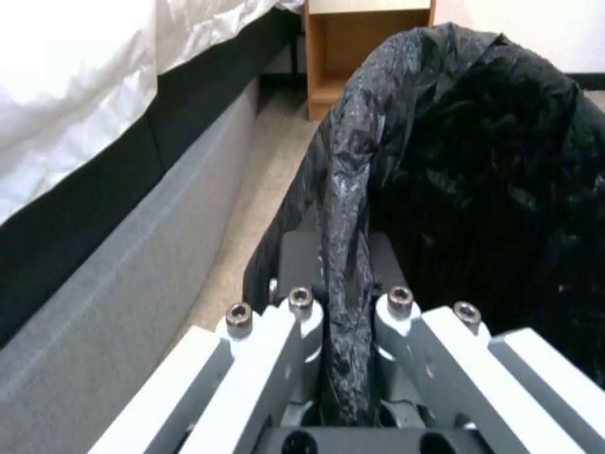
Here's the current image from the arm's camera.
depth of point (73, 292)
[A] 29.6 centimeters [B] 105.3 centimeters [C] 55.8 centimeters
A
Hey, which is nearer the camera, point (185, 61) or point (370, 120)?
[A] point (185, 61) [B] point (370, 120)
B
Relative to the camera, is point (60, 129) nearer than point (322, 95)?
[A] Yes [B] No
A
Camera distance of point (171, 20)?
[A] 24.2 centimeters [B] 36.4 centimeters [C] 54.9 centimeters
B
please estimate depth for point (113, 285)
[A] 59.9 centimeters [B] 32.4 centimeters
B
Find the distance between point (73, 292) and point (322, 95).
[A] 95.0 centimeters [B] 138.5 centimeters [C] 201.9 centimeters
A
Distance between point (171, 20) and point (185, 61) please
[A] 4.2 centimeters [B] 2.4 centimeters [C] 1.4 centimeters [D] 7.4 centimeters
D
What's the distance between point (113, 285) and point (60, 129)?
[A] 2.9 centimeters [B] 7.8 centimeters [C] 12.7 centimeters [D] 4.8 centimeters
C
